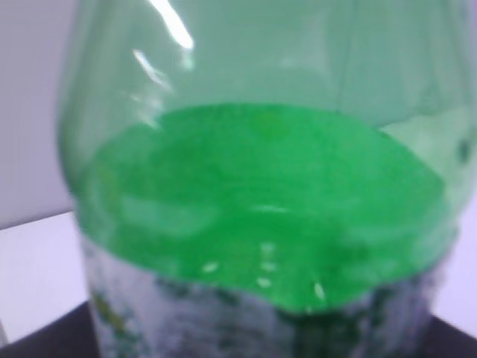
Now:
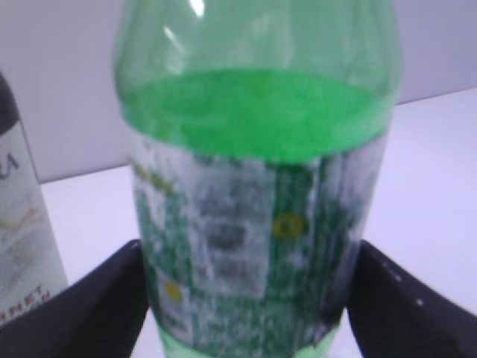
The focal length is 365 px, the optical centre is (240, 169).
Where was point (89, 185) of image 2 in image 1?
[58, 227]
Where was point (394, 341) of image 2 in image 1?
on the gripper
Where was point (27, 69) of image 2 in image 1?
out of view
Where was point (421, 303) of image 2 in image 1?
on the gripper
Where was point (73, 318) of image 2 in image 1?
on the gripper
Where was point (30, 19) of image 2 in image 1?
out of view
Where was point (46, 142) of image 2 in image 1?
[11, 177]
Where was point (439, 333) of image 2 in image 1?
on the gripper
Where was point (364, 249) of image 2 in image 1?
on the gripper
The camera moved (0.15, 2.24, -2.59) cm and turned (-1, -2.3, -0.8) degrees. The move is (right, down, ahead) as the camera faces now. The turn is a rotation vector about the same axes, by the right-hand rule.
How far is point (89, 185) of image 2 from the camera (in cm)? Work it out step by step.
Same point in image 1: (58, 227)
Lens distortion: small
With the camera's turn undone = (58, 227) rotated by (1, 2.3, 0.8) degrees = (76, 217)
Parallax in y = 217 - 185 = 32 px
Pixels from centre = 217 - 169 = 48 px
Depth = (focal length · move down - pixels from centre · move ahead) / parallax = (365 · 2.24 - 48 · (-2.59)) / 32 = (817.6 - (-124.32)) / 32 = 941.92 / 32 = 29.4 cm
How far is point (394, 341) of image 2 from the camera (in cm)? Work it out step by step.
Same point in image 1: it moves with the camera, so can't triangulate
Depth ≈ 8.5 cm
